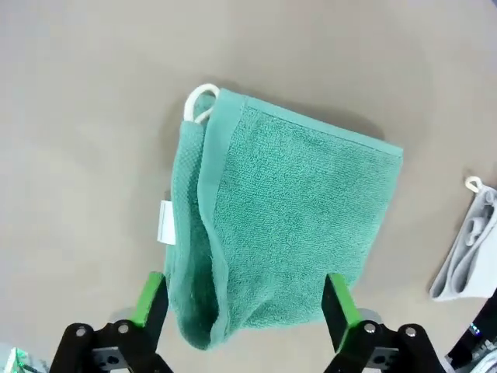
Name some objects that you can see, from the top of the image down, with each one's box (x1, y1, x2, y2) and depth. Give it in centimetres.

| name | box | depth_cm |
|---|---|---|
| teal towel | [165, 89, 402, 350] | 19.7 |
| gray folded cloth | [429, 176, 497, 302] | 27.7 |

